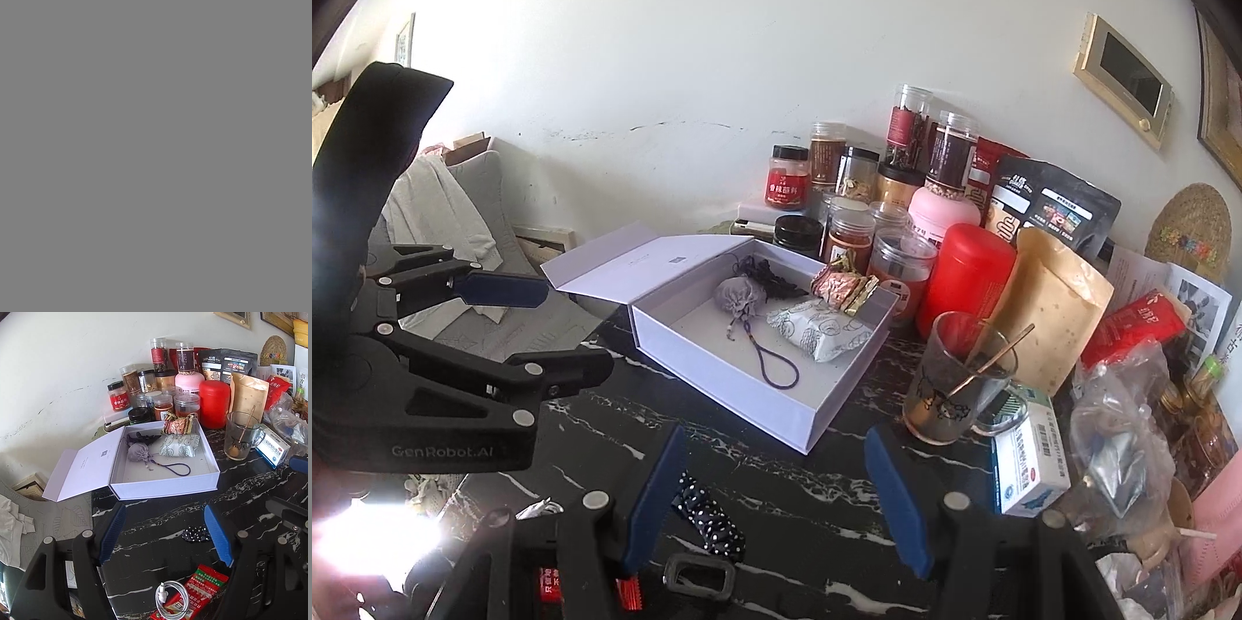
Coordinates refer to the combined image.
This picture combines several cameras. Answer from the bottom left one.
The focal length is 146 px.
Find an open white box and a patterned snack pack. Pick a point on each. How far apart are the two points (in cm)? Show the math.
Open white box: pixel (168, 484), depth ≈ 28.8 cm
Patterned snack pack: pixel (179, 448), depth ≈ 36.6 cm
Offset across the image ≈ 8.7 cm
Depth offset = 36.6 − 28.8 = 7.8 cm
Total distance = √(offset across the image² + depth offset²) = √(8.7² + 7.8²) = 11.7 cm
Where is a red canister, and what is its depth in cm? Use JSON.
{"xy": [214, 403], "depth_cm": 40.4}
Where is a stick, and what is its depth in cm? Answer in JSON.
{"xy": [250, 417], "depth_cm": 32.2}
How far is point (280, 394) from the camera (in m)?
0.333
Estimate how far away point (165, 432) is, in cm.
41.2
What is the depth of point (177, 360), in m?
0.401
